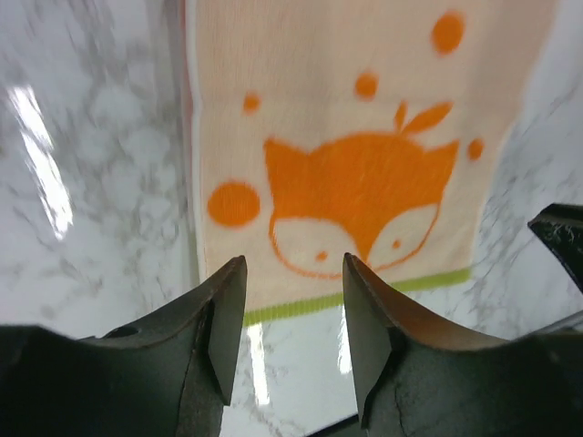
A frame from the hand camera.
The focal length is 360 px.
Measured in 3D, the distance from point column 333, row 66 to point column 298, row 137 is 4.6 cm.
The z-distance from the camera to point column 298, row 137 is 21.8 cm.
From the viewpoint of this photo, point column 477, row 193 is 30.8 cm away.
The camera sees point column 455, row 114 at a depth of 26.3 cm.
